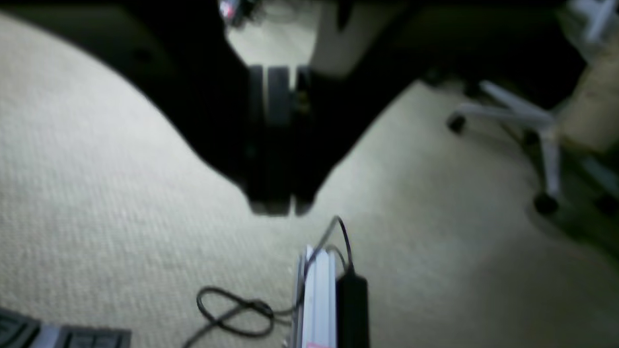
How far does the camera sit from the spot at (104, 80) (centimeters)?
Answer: Around 82.8 cm.
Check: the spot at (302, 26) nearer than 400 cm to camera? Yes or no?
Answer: Yes.
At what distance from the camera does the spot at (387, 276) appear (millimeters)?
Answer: Around 847 mm.
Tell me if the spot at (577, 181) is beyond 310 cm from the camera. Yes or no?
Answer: No.
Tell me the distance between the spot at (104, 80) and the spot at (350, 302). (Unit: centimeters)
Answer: Around 75.9 cm.
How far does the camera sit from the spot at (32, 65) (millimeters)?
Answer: Around 758 mm.
